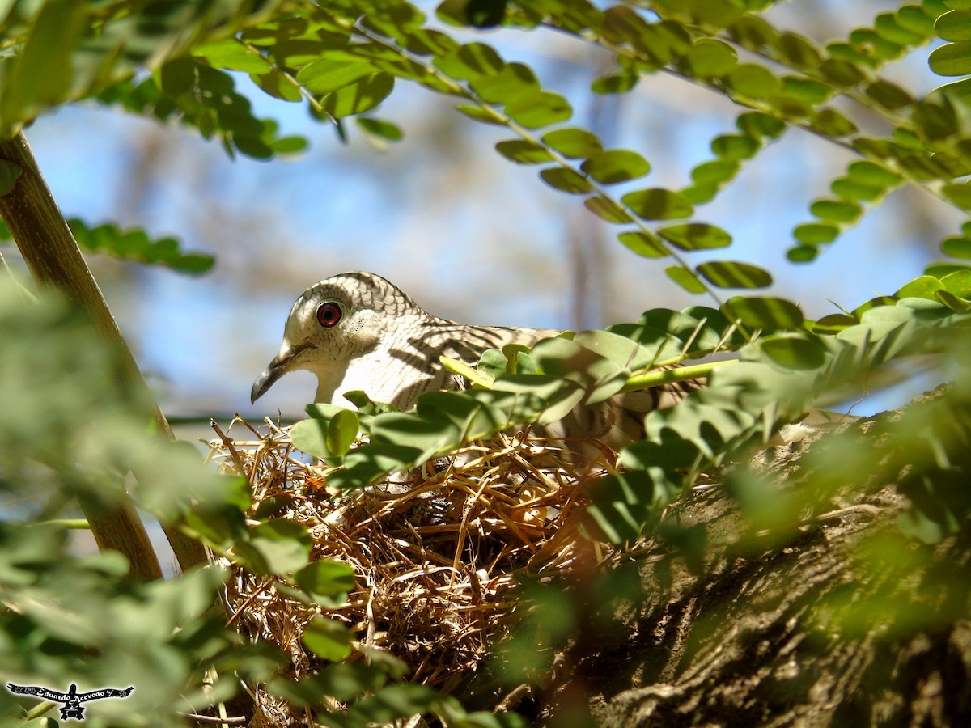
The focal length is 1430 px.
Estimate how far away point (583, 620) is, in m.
0.304
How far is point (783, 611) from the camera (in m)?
0.277
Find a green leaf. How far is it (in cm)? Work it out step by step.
Location: (139, 247)
Endpoints: (71, 229), (210, 266)
Apparent span = √((210 − 71)² + (266 − 229)²) = 144 px
Actual span ≈ 3.9 cm
Distance from the camera = focal length × actual span ÷ apparent span = 1430 × 3.9 ÷ 144 = 38.7 cm
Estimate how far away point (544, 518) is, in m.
0.338
